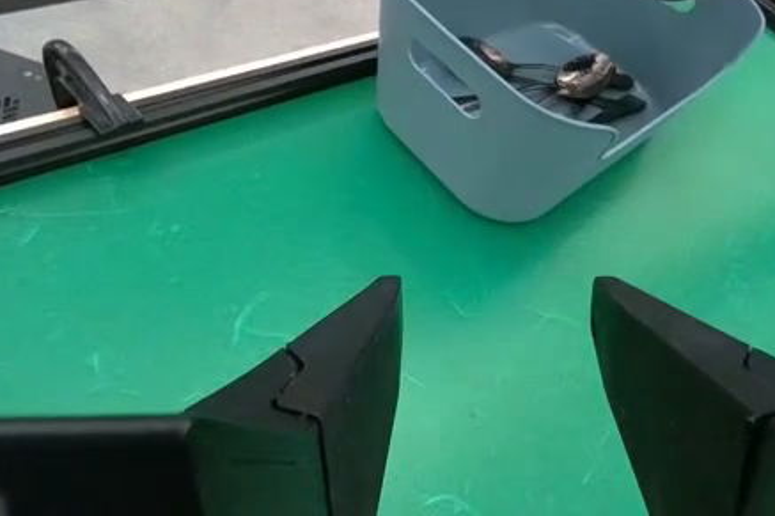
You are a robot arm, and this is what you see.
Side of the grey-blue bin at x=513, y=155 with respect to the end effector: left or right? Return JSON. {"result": "right"}
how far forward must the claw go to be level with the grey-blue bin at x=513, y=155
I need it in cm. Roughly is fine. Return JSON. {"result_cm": 21}
